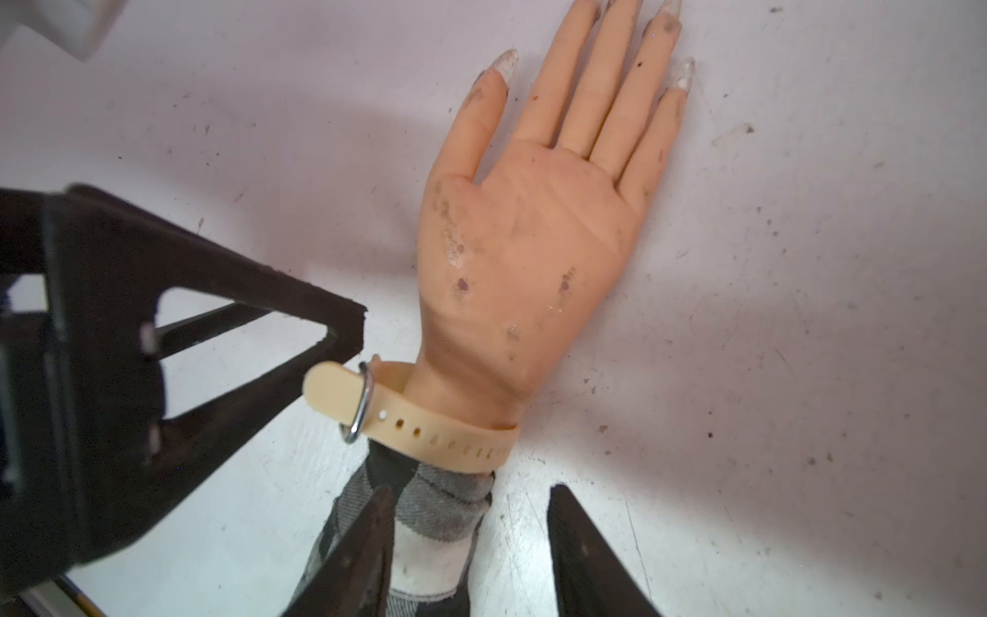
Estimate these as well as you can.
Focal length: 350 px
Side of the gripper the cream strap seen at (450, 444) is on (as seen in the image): left
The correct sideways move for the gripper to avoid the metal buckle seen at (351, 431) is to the right.
